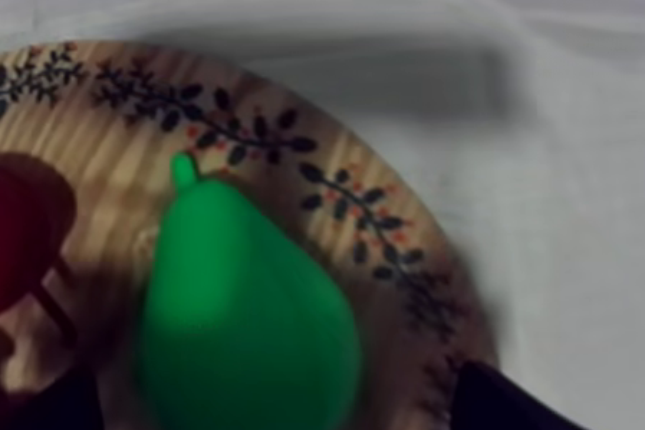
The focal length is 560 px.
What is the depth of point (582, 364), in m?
0.198
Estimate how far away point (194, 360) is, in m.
0.132
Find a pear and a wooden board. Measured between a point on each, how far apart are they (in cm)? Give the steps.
Pear: at (249, 358), depth ≈ 12.9 cm
Wooden board: at (95, 107), depth ≈ 16.8 cm
Difference across the image ≈ 9.0 cm
Depth difference = 16.8 - 12.9 = 3.9 cm
Total distance = sqrt(difference across the image^2 + depth difference^2) = sqrt(9.0^2 + 3.9^2) = 9.8 cm
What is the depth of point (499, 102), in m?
0.190
